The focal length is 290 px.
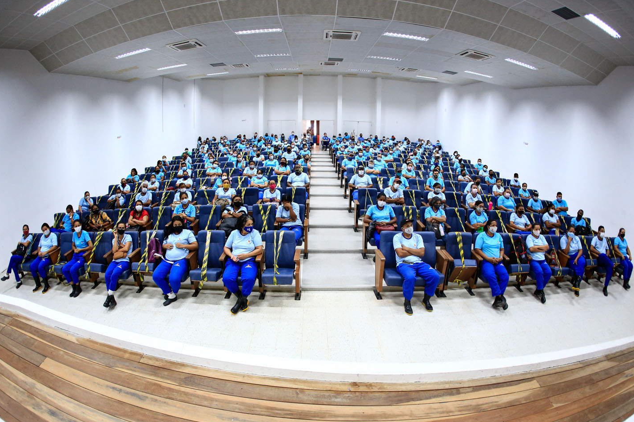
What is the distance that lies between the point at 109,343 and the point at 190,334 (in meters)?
0.77

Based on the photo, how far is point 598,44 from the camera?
20.6 feet

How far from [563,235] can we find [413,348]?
389 cm

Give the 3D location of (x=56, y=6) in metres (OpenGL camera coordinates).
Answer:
(-4.64, 3.64, -5.09)

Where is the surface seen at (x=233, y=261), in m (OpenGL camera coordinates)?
(-1.05, -0.64, -3.60)

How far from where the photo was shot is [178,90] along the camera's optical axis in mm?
14417

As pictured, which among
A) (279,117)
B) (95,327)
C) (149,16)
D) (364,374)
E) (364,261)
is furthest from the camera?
(279,117)

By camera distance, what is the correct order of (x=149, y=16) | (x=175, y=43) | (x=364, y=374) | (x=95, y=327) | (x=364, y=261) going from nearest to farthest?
1. (x=364, y=374)
2. (x=95, y=327)
3. (x=364, y=261)
4. (x=149, y=16)
5. (x=175, y=43)

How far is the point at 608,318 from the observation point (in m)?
3.71

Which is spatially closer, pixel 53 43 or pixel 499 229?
pixel 499 229

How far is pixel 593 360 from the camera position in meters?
2.89

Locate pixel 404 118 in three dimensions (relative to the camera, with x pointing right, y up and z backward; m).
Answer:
(5.61, 5.97, -18.42)

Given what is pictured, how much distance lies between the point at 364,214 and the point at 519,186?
5.36 metres

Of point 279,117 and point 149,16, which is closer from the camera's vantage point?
point 149,16

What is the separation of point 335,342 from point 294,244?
135 cm

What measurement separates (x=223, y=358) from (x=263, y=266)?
1342 millimetres

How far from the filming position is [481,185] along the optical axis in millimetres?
7476

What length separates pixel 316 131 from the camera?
18.7 metres

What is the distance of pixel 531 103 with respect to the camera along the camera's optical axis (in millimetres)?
10261

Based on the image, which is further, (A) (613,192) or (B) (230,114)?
(B) (230,114)

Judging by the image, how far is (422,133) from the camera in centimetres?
1850

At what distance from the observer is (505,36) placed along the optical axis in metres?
6.67

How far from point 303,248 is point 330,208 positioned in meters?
1.90
